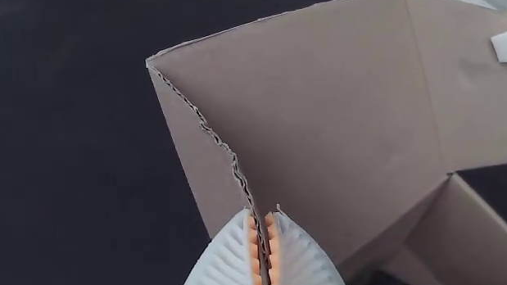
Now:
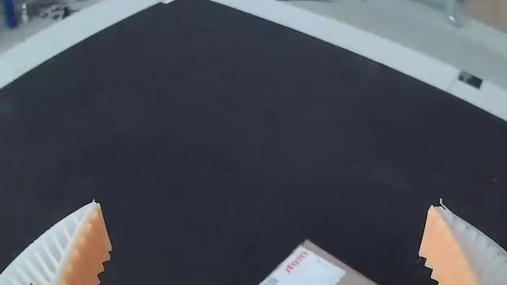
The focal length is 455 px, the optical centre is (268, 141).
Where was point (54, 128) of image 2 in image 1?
[81, 30]
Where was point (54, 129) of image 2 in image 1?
[81, 31]
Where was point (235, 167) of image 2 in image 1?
hidden
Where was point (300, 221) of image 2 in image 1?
hidden
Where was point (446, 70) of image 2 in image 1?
out of view
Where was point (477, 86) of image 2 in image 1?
out of view
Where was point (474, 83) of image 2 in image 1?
out of view
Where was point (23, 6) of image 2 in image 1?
out of view
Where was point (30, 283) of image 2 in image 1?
on the gripper
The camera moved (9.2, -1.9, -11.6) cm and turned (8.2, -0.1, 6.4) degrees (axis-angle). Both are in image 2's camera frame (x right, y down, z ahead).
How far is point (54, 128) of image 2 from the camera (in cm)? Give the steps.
In image 1: (81, 30)
Lens distortion: too large to triangulate
Depth by eye ≈ 63.2 cm
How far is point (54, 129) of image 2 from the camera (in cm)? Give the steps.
In image 1: (81, 31)
Lens distortion: too large to triangulate
Depth by eye ≈ 63.0 cm
